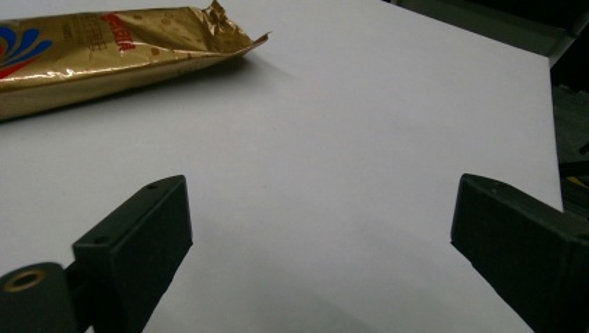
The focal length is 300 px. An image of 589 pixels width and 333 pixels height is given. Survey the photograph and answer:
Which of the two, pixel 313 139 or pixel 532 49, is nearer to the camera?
pixel 313 139

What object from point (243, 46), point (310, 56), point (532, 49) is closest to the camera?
point (243, 46)

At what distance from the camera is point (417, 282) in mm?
141

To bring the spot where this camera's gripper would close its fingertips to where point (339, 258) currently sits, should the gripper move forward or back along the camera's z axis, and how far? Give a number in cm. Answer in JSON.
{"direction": "forward", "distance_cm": 3.1}

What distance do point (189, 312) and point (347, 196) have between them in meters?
0.097

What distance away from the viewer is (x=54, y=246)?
12.7 cm

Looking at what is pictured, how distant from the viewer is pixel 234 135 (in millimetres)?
187

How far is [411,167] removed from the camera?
19.3 cm

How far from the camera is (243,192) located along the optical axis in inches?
6.30

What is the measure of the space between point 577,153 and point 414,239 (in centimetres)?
184.7

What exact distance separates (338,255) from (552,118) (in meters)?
0.248

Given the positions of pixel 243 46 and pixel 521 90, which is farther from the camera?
pixel 521 90

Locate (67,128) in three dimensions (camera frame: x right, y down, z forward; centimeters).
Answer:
(-12.9, -2.2, 17.1)

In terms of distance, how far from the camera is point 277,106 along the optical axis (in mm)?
213

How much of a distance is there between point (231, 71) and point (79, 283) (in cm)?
20.0

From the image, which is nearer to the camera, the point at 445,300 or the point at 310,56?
the point at 445,300

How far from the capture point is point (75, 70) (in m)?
0.170

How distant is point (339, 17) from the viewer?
13.31 inches

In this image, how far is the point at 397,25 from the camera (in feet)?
1.142

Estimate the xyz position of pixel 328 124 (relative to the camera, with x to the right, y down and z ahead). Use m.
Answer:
(0.024, -0.029, 0.208)

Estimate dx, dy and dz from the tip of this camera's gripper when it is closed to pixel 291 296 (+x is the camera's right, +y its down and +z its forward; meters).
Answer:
(-0.010, 0.049, 0.015)

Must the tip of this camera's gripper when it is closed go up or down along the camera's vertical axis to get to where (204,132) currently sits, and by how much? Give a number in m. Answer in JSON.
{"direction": "up", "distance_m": 0.027}

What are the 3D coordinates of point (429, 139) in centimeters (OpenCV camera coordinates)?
(9.7, -1.9, 21.5)

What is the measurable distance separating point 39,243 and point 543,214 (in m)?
0.175

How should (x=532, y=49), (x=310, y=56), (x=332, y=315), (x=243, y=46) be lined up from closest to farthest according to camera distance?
(x=332, y=315), (x=243, y=46), (x=310, y=56), (x=532, y=49)

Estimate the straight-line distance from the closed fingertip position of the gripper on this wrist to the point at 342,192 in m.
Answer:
0.061

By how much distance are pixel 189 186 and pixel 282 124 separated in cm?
7.6
